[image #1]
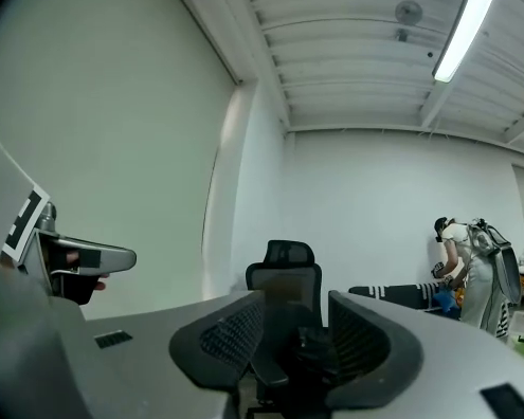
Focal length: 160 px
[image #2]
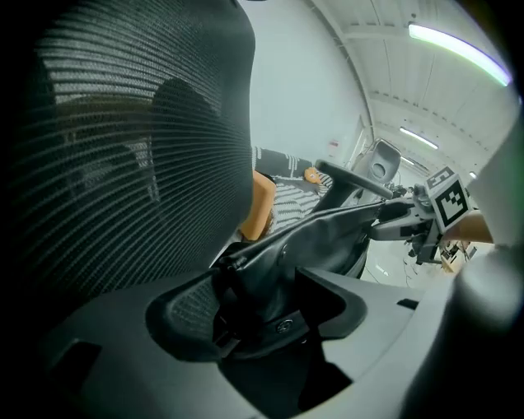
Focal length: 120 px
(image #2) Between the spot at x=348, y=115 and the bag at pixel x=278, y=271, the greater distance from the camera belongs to the spot at x=348, y=115.
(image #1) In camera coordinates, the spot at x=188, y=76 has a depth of 0.87 meters.
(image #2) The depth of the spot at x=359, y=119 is 2.46 meters.
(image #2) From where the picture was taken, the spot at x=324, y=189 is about 1.71 meters away.
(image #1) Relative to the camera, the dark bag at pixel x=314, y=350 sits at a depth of 0.66 meters.
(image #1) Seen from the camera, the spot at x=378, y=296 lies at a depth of 1.38 meters.
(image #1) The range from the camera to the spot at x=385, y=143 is 1.77 meters.
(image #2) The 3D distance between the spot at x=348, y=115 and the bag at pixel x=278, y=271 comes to 3.39 meters.
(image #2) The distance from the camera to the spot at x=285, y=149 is 1.52 meters.
